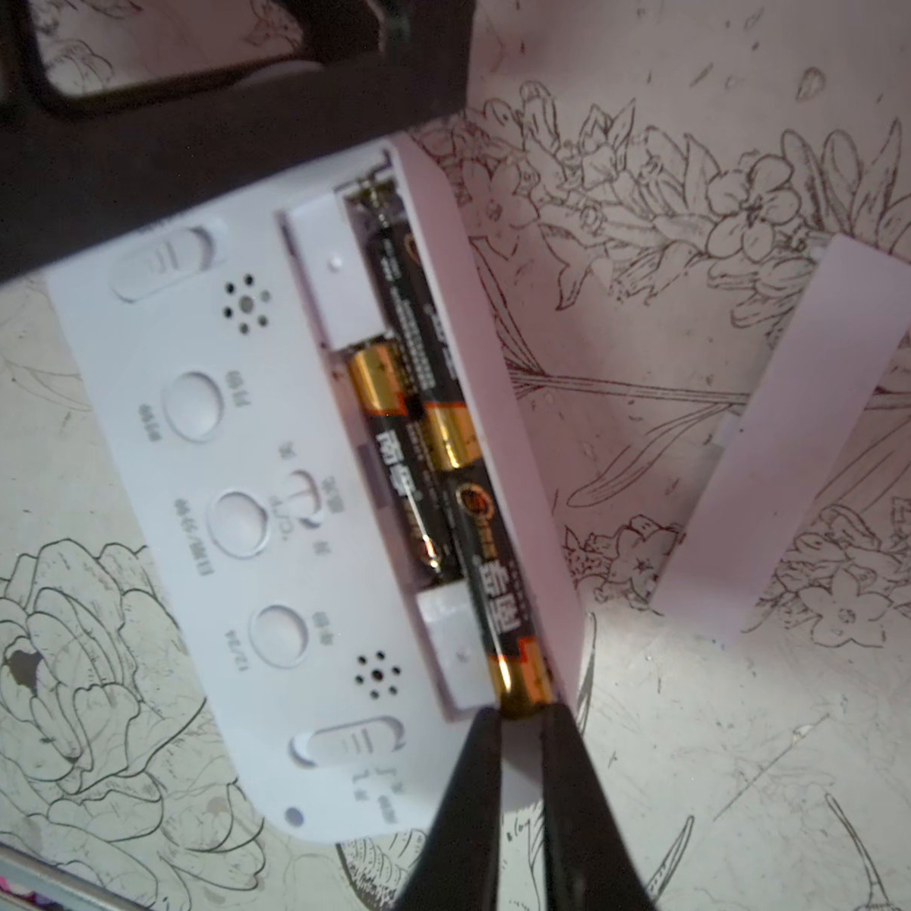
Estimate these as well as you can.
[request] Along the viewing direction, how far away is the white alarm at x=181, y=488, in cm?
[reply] 10.1
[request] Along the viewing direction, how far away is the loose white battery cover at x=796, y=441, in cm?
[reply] 12.5
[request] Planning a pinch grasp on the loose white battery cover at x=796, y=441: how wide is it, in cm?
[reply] 2.5
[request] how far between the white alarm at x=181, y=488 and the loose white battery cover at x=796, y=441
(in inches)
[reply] 5.4
